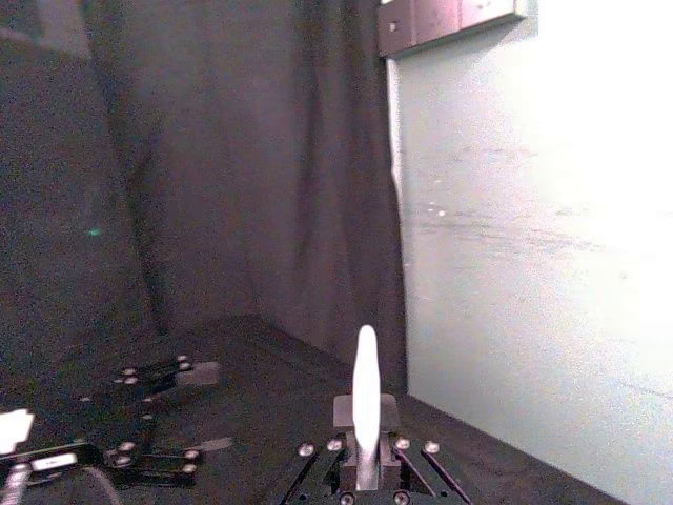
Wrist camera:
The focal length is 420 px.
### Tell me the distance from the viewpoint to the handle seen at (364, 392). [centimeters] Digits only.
14.5

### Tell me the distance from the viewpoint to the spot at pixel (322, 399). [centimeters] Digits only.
51.4

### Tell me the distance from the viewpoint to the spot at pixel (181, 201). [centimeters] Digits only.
72.6

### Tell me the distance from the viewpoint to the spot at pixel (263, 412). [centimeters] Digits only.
49.4

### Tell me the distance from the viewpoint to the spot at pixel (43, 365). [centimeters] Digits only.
65.2

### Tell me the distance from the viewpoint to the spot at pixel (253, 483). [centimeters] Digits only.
38.3

